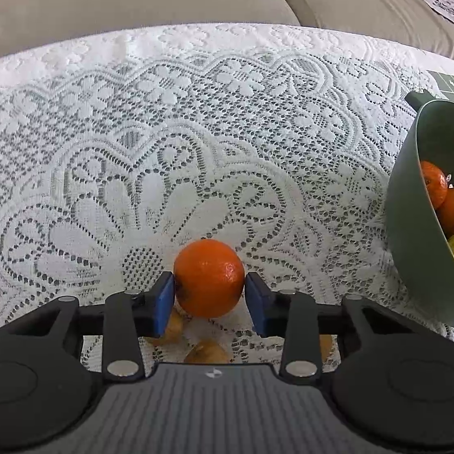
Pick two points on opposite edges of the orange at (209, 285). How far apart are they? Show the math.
Real span: about 4.1 cm
Endpoints: (205, 239), (213, 317)
Span in pixels = sqrt((213 - 205)^2 + (317 - 239)^2) = 78 px
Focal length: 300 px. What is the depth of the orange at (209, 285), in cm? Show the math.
Distance = focal length * real span / span in pixels = 300 * 4.1 / 78 = 15.8 cm
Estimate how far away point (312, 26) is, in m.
0.417
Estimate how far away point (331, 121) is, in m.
0.266
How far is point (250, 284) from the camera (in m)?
0.137
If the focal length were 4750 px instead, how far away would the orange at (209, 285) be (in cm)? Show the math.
Distance = focal length * real span / span in pixels = 4750 * 4.1 / 78 = 249.7 cm
